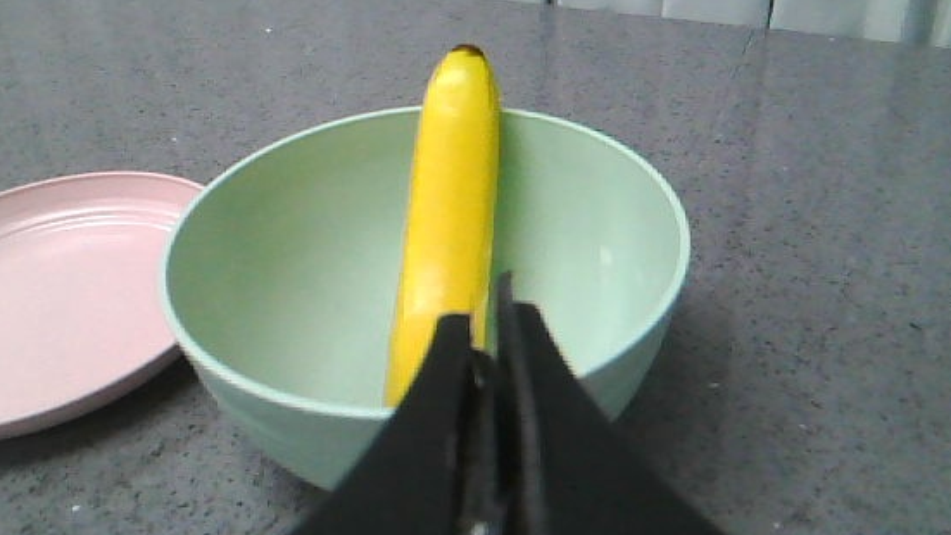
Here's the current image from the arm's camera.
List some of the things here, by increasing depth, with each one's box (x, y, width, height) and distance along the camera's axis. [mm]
1. yellow banana: [385, 45, 116, 361]; 353 mm
2. light green bowl: [164, 109, 525, 379]; 385 mm

